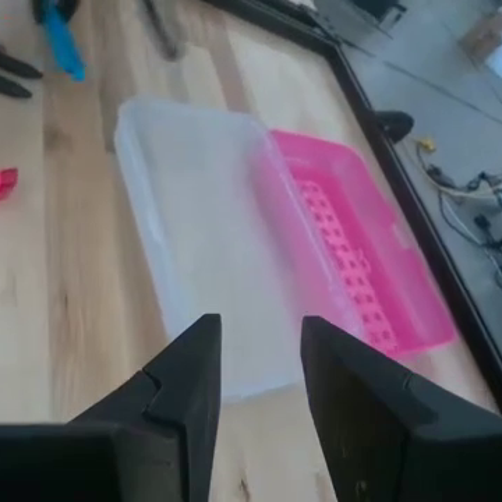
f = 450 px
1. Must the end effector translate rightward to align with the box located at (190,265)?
no
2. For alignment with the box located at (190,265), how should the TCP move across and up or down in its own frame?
left by 31 mm and down by 61 mm
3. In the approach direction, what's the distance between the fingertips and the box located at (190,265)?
190 mm
